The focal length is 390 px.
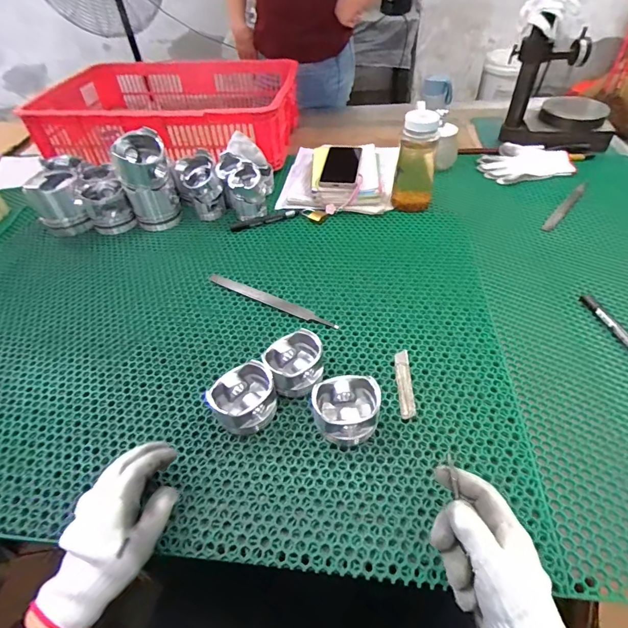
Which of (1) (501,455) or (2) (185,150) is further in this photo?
(2) (185,150)

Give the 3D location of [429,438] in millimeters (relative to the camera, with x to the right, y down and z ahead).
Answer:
(133, 143, 451)

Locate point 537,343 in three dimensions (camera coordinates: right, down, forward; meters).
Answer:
(0.313, 0.041, 0.551)

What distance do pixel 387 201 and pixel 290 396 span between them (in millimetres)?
488

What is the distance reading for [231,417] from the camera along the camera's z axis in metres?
0.449

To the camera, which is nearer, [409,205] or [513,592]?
[513,592]

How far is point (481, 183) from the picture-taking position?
0.854 meters

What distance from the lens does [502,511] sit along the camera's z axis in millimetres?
326

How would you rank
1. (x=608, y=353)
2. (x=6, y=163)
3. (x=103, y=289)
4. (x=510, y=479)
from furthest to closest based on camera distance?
(x=6, y=163)
(x=103, y=289)
(x=608, y=353)
(x=510, y=479)

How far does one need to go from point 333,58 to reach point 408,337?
3.194 ft

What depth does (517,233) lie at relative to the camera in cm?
73.7

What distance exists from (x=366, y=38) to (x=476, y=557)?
85.48 inches

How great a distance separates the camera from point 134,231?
31.70 inches

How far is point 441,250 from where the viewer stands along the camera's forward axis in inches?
27.64

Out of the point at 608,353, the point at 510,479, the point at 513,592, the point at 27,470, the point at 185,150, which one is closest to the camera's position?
the point at 513,592

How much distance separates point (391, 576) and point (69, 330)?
57.2cm

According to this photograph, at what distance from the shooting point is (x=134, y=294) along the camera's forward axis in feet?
2.198

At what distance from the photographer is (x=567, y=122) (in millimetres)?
938

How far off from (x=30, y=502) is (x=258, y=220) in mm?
567

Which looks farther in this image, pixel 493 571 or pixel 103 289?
pixel 103 289

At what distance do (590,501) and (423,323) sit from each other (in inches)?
10.92

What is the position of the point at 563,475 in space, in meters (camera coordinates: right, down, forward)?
(0.265, 0.172, 0.417)

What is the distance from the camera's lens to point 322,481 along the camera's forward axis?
42.6cm
